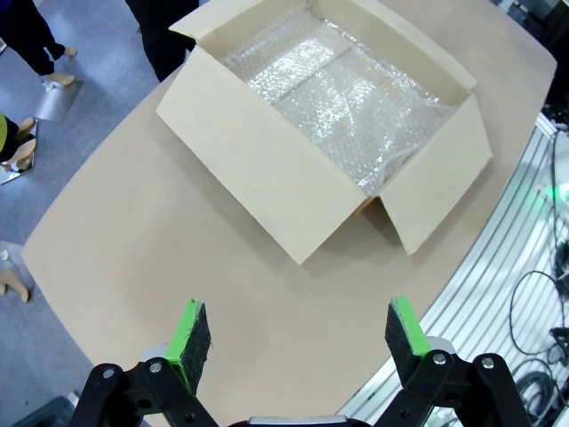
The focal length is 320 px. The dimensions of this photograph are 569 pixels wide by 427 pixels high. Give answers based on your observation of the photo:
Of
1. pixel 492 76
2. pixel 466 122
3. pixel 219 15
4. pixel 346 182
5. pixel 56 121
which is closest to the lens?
pixel 346 182

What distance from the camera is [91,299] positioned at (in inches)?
17.96

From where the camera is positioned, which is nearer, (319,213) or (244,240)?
(319,213)

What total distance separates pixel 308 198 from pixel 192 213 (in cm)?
18.8

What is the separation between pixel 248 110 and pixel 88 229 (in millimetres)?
335

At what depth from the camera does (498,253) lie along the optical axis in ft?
1.996

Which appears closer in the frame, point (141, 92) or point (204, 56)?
point (204, 56)

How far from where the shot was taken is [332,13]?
0.511 metres

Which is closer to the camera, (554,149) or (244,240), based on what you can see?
(244,240)

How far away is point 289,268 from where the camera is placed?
465mm

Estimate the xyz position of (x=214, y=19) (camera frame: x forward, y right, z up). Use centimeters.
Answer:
(46.3, -11.7, 33.6)

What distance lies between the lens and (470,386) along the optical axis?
0.081 meters

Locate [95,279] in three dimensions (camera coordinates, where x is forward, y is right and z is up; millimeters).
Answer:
(463, -311, -101)

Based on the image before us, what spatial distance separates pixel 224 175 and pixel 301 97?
0.617ft

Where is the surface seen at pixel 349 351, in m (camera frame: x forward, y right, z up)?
(0.440, 0.097, -0.196)

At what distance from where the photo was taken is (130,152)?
0.506 m

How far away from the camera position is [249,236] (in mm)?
475

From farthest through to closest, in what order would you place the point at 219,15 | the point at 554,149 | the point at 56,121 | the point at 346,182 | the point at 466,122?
1. the point at 56,121
2. the point at 554,149
3. the point at 219,15
4. the point at 466,122
5. the point at 346,182

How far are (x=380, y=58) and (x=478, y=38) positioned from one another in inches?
11.85

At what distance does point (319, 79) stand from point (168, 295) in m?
0.429

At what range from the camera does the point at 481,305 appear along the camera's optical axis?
1.923ft

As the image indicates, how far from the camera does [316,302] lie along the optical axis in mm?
455

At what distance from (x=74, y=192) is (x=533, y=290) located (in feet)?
3.286
